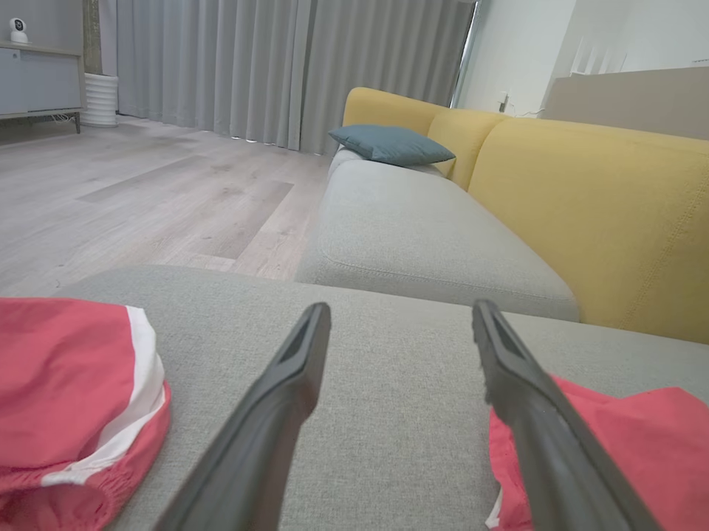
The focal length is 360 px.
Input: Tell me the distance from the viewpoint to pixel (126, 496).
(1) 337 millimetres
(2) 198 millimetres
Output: 2
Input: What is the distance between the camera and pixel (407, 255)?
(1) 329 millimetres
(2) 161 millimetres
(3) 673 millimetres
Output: 3
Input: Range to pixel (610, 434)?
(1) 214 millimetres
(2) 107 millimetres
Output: 1
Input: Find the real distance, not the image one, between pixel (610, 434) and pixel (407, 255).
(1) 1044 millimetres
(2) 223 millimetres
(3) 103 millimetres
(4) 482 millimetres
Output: 4
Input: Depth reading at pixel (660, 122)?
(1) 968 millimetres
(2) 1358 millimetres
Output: 1
